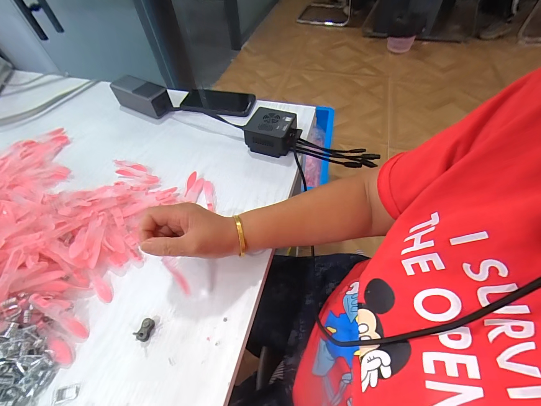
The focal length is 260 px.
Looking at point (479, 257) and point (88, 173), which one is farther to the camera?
point (88, 173)

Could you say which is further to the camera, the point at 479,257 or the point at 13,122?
the point at 13,122

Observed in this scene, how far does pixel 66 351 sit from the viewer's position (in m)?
0.295

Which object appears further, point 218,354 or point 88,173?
point 88,173

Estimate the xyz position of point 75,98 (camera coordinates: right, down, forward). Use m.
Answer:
(-0.484, -0.260, 0.638)

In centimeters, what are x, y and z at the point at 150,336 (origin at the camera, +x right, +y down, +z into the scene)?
(-14.2, 15.8, 30.3)

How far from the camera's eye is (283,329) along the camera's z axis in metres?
0.457

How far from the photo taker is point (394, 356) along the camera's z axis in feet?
0.721

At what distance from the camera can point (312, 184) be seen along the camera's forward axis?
39.94 inches

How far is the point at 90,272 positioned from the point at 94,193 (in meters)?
0.140

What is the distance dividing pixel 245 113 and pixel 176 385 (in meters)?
0.475

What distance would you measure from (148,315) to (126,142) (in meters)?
0.368

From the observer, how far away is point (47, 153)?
502mm

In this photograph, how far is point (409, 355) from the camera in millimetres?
212

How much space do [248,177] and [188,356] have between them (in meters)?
0.274

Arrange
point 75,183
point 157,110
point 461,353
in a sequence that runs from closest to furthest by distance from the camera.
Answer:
point 461,353
point 75,183
point 157,110

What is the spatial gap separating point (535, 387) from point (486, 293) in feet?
0.197

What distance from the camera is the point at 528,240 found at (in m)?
0.171

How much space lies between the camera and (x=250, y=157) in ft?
1.556

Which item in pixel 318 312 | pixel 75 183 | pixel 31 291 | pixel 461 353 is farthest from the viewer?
pixel 75 183

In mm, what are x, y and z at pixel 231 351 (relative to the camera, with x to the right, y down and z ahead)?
(-44, 168, 291)

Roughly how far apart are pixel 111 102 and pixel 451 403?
0.760 m

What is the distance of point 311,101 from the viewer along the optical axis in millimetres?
1798
